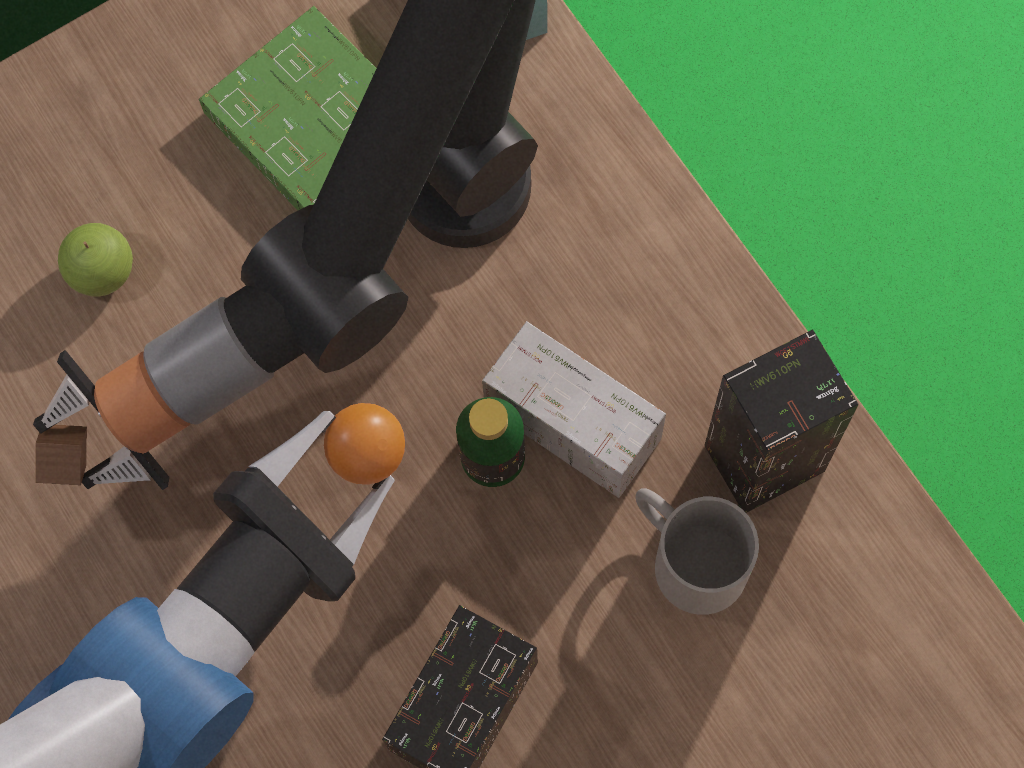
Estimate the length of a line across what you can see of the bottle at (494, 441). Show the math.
Actual span: about 5.2 cm
Opposite edges: (458, 444), (523, 439)
Apparent span = sqrt((523 - 458)^2 + (444 - 439)^2) = 65 px
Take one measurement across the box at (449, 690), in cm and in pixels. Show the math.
Actual span: about 7.7 cm
Opposite edges: (419, 674), (504, 722)
Apparent span = sqrt((504 - 419)^2 + (722 - 674)^2) = 98 px
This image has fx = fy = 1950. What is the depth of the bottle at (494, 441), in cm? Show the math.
Distance = focal length * actual span / apparent span = 1950 * 5.2 / 65 = 156.0 cm
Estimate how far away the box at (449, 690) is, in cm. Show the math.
Distance = focal length * actual span / apparent span = 1950 * 7.7 / 98 = 153.2 cm
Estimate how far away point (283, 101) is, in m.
1.70
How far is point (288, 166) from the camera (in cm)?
168.1
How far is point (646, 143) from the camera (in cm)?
171.3
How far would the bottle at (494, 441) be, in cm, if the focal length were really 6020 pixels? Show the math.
Distance = focal length * actual span / apparent span = 6020 * 5.2 / 65 = 481.6 cm
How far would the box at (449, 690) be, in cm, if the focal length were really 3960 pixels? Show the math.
Distance = focal length * actual span / apparent span = 3960 * 7.7 / 98 = 311.1 cm
